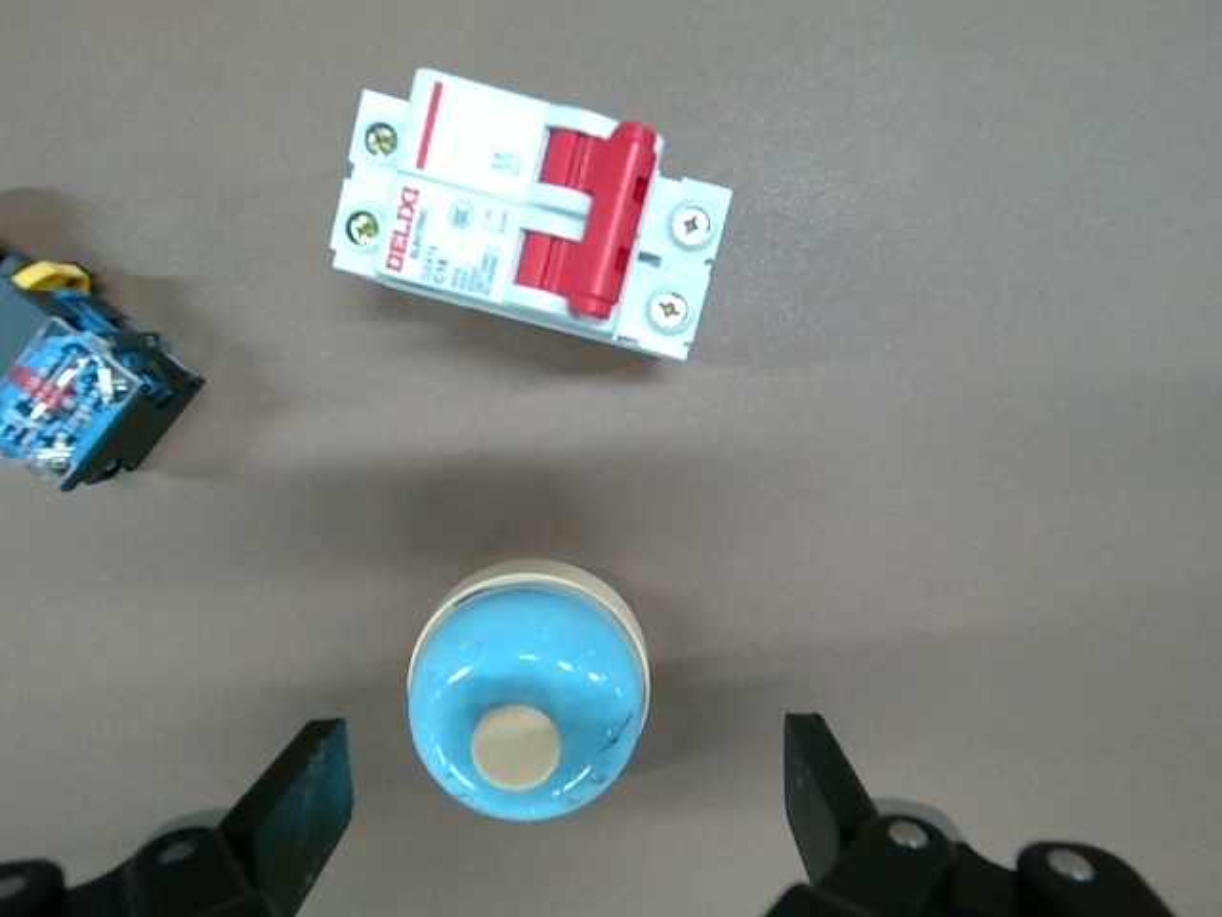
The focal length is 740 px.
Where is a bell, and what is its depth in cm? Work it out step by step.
Location: (529, 688)
Endpoints: (528, 560), (528, 820)
Size in pixels = 820 - 560 = 260 px
Physical size ≈ 6.3 cm
Distance = focal length · physical size / size in pixels = 740 · 6.3 / 260 = 17.9 cm
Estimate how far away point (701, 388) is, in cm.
19.5
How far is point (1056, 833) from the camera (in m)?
0.215
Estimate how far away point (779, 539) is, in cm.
20.1
